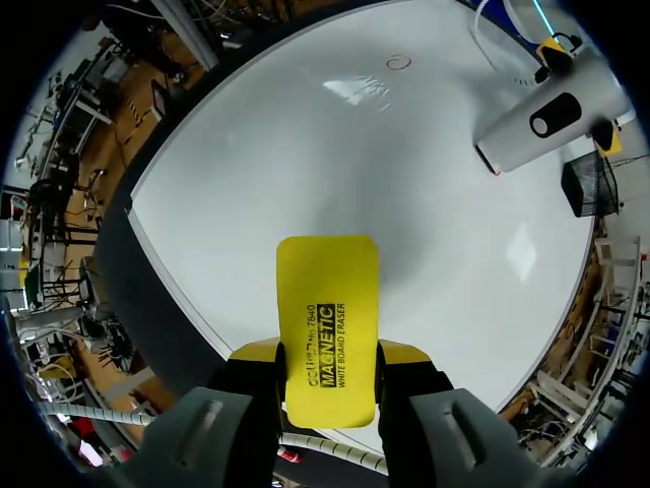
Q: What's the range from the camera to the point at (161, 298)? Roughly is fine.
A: 19 centimeters.
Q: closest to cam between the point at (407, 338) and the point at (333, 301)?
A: The point at (333, 301).
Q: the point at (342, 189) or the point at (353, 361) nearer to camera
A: The point at (353, 361).
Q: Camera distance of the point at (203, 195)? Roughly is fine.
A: 19 centimeters.
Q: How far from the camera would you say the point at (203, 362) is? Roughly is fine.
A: 19 centimeters.
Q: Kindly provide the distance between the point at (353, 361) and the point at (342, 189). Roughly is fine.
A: 14 centimeters.
